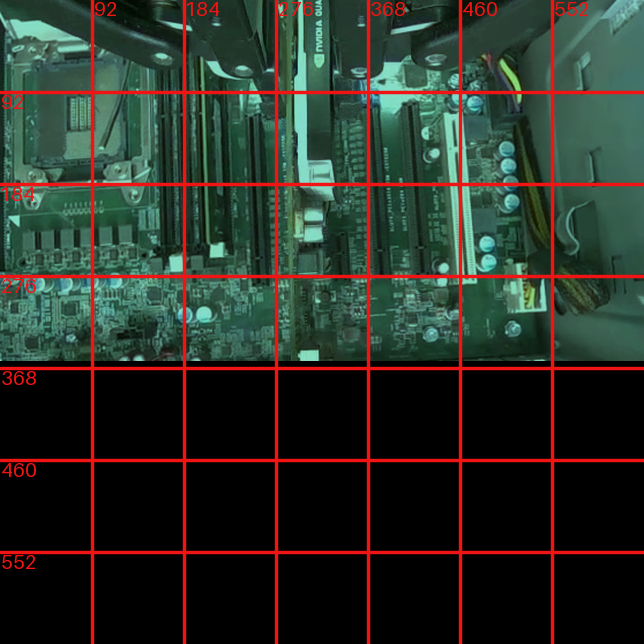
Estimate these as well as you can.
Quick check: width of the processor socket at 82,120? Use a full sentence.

A gripper closing on the processor socket at 82,120 needs an opening of about 3.1 inches.

